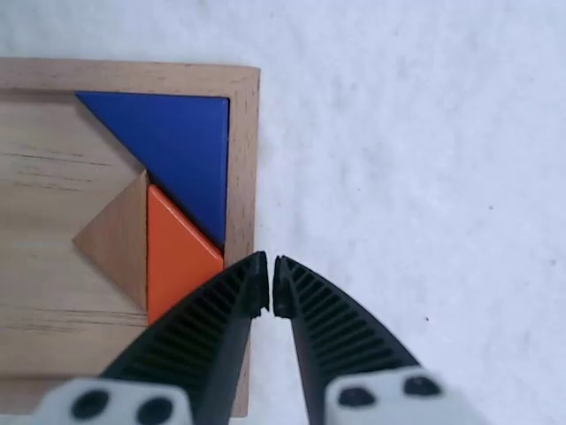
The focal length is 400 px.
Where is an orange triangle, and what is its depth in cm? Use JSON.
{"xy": [177, 262], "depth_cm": 13.3}
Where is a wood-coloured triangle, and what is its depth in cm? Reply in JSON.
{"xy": [115, 235], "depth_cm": 13.2}
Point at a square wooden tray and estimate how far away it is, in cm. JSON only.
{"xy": [243, 134], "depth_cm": 13.0}
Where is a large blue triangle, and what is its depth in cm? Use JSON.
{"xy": [172, 142], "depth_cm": 12.9}
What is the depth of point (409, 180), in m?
0.143
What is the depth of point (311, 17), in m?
0.135
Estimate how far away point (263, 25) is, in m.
0.135
